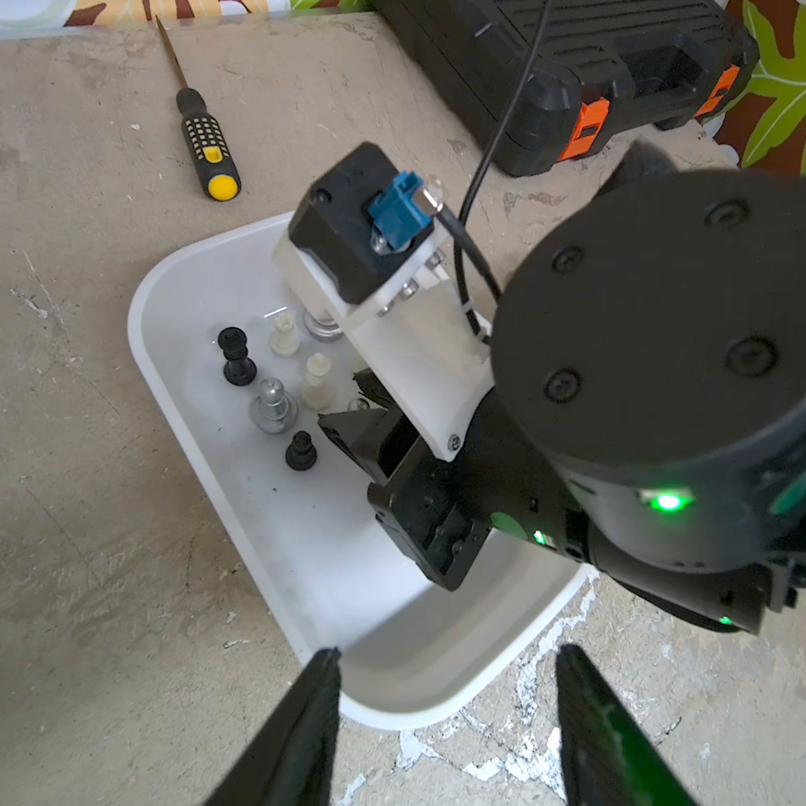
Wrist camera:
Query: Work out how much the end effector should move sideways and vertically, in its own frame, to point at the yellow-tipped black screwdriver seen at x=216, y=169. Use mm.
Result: 158 left / 81 up
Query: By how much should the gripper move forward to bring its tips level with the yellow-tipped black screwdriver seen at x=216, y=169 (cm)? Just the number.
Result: 28.3
